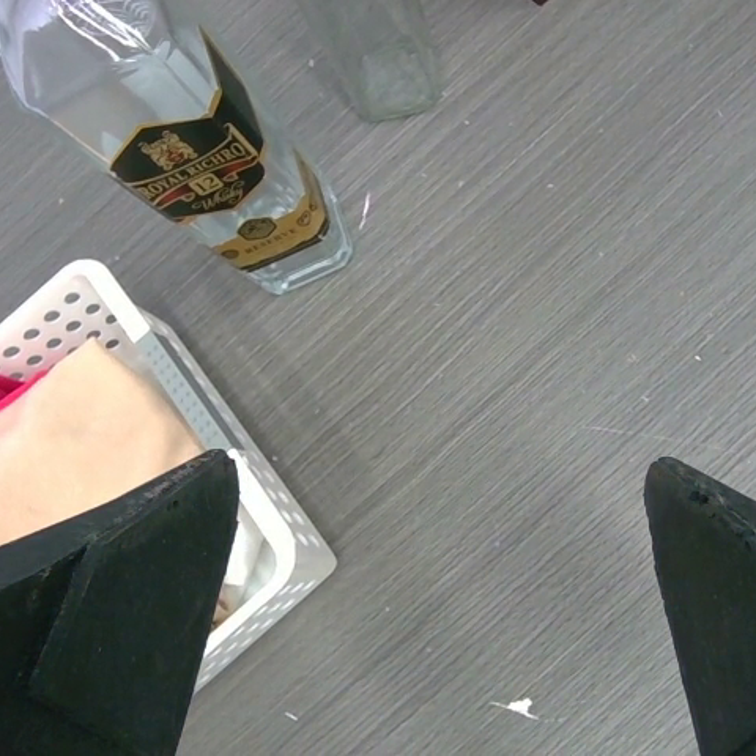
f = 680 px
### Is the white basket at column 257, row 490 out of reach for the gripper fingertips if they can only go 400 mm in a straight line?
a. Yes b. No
b. No

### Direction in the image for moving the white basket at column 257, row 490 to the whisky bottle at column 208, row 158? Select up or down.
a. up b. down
a. up

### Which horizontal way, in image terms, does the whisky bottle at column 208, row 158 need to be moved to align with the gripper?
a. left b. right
b. right

